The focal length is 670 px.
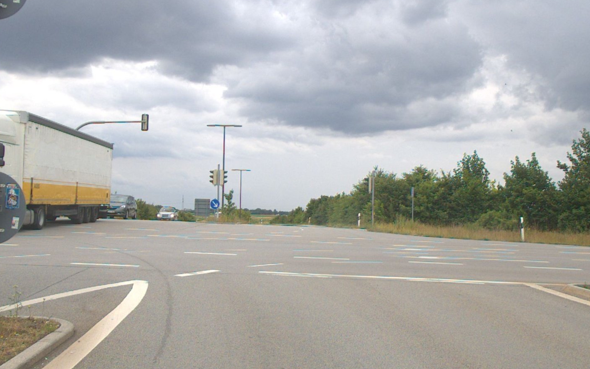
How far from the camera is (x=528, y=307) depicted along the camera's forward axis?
1039 cm

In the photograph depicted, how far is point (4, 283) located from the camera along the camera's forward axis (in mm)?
10902

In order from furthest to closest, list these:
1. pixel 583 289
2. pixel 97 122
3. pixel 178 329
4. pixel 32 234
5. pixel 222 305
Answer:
pixel 97 122 → pixel 32 234 → pixel 583 289 → pixel 222 305 → pixel 178 329

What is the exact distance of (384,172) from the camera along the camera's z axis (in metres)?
60.5

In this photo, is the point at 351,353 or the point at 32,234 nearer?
the point at 351,353

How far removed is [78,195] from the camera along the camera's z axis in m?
30.1

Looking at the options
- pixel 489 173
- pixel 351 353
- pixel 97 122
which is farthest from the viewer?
pixel 489 173

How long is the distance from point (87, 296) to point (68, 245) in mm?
9338

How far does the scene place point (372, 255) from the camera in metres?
19.1

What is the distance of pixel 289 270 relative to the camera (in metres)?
14.5

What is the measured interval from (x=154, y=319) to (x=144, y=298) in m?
1.64

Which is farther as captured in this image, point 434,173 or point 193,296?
point 434,173

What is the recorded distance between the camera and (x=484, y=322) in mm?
8948

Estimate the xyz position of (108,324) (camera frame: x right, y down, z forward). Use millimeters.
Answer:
(-2205, 1582, 7854)

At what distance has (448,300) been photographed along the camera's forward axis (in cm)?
1091

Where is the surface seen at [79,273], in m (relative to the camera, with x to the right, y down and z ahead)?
(-4.00, 1.57, 12.30)

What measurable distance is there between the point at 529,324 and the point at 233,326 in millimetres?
3876

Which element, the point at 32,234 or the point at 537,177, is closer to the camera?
the point at 32,234

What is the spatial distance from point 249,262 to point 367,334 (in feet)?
26.3

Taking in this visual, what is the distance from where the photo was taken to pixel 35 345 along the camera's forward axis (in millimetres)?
6282

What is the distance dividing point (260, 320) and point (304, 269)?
20.5 ft

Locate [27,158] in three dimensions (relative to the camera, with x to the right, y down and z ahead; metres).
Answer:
(-9.54, -0.90, 23.71)

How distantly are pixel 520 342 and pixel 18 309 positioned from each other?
20.4ft
